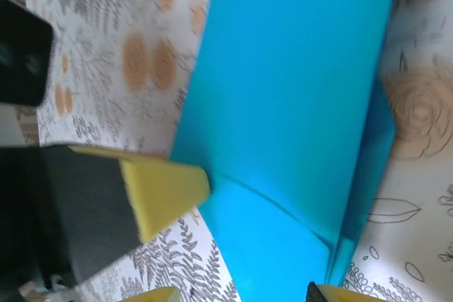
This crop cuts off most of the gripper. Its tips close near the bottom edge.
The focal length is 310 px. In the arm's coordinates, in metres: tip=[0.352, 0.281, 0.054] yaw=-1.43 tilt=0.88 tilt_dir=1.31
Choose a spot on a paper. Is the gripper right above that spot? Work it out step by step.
Paper: pixel (287, 150)
Going straight down, the gripper lands at: (323, 261)
Error right in the picture ~ -0.016 m
Error up in the picture ~ 0.043 m
Picture right, in the arm's axes = (cos(yaw), sin(yaw)) = (cos(-1.43), sin(-1.43)) = (0.140, -0.990)
Picture up, in the arm's axes = (-sin(yaw), cos(yaw)) = (0.990, 0.140)
Move = error right * picture right + error up * picture up = -0.016 * (0.140, -0.990) + 0.043 * (0.990, 0.140) = (0.040, 0.022) m
Target = tip + move = (0.352, 0.281) + (0.040, 0.022) = (0.392, 0.303) m
Distance to move = sqrt(0.040**2 + 0.022**2) = 0.046 m
Lined up (within 0.02 m)? 0.046 >= 0.02, so no
